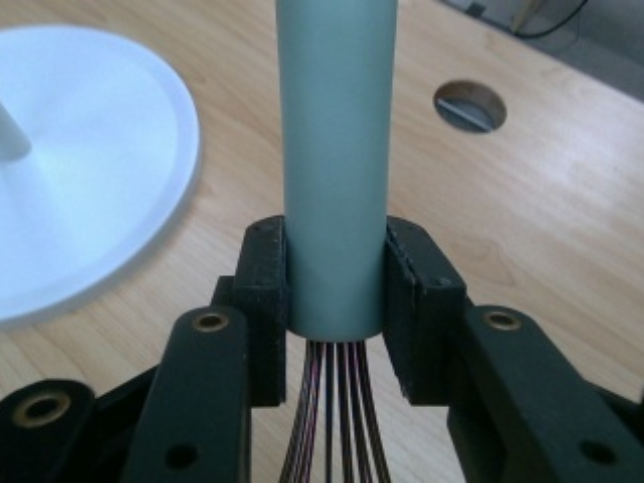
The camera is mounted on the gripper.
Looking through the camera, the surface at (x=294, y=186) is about 8.9 centimeters away.
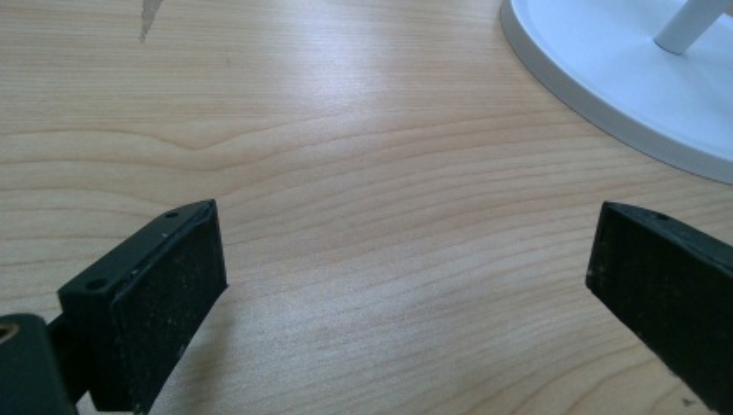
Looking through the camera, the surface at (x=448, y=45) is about 20.5 centimeters away.
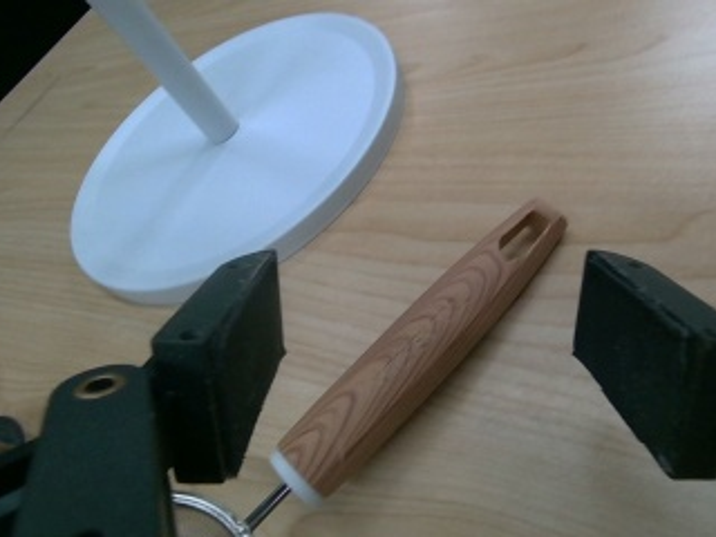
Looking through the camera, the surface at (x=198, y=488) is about 17.6 centimeters away.
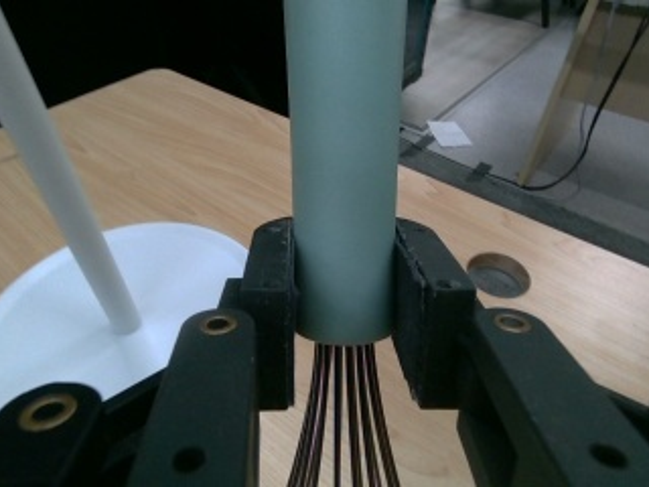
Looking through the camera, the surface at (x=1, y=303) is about 31.1 centimeters away.
